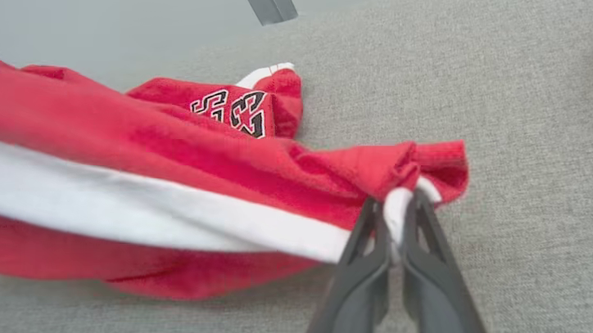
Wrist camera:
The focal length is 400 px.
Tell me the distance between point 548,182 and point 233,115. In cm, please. The distance is about 17.8 centimetres.
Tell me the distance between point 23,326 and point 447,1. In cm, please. The distance is about 35.8 centimetres.
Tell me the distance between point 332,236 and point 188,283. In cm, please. The distance is about 9.8 centimetres.
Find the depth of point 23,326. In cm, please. It's roughly 25.7 centimetres from the lens.
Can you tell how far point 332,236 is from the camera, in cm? 11.7 centimetres, roughly.
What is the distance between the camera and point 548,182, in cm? Close to 16.5 centimetres.
